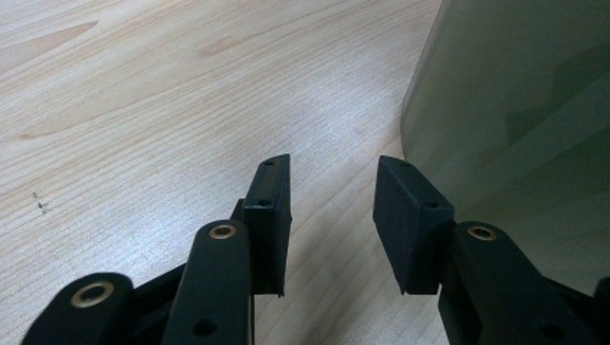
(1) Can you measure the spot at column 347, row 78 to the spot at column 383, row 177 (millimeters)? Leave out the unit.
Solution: 88
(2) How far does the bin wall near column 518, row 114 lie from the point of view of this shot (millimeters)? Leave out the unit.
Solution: 68
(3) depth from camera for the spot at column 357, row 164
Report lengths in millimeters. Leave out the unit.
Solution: 146
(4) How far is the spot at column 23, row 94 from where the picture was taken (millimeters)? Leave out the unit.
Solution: 151
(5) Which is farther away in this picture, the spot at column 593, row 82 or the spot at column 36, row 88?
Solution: spot at column 36, row 88
